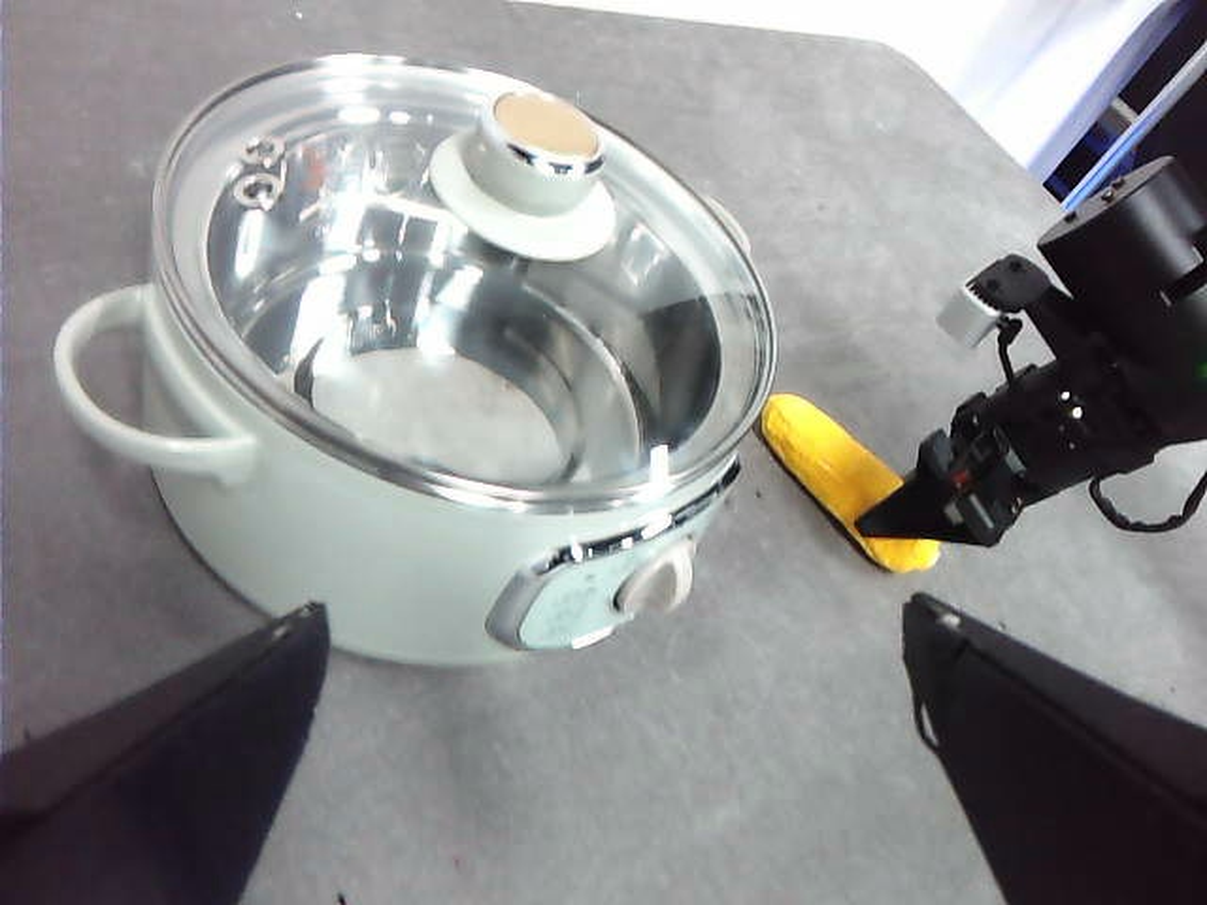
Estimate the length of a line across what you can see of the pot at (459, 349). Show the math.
True span ≈ 22.2 cm
Edges: (154, 202), (704, 526)
Span in pixels = √((704 − 154)² + (526 − 202)²) = 638 px
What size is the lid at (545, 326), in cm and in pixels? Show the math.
True span ≈ 23.2 cm
Edges: (175, 141), (746, 427)
Span in pixels = √((746 − 175)² + (427 − 141)²) = 639 px
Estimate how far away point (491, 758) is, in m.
0.356
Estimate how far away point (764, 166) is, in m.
0.749
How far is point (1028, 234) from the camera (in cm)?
85.7
